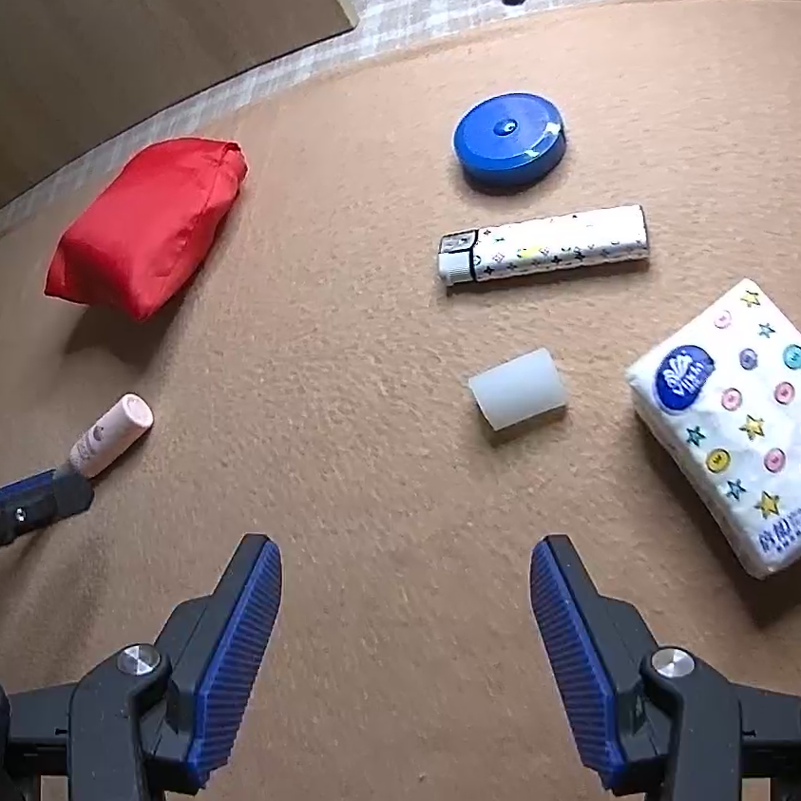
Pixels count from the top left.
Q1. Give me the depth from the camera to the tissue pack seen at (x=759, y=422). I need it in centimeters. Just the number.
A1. 14.2

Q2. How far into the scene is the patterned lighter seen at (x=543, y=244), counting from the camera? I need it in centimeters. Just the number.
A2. 21.1

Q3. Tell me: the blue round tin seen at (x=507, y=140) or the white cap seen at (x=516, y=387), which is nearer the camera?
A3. white cap

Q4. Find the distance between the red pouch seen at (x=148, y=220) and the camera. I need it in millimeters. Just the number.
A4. 278

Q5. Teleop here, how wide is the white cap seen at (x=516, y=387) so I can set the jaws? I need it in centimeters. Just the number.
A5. 2.0

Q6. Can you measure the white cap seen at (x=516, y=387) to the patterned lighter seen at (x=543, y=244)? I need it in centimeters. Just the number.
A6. 5.8

